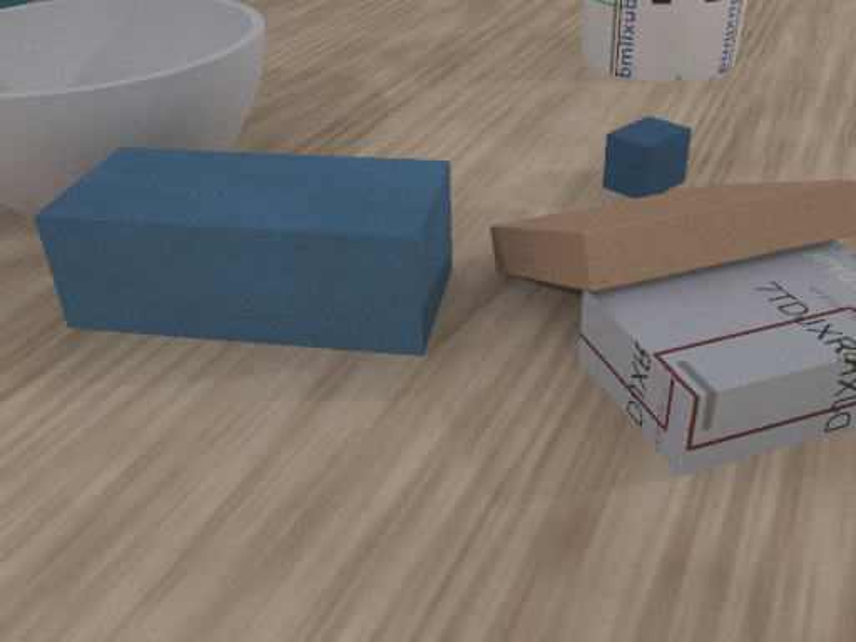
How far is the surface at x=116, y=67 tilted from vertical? ~27°
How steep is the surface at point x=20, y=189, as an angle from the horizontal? ~57°
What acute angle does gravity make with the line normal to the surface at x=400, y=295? ~90°
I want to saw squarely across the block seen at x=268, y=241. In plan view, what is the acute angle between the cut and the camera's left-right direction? ~78°
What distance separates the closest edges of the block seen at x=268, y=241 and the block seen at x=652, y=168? ~9.1 centimeters
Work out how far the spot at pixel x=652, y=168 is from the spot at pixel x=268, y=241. ~16.7 centimeters
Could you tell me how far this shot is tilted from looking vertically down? ~57°
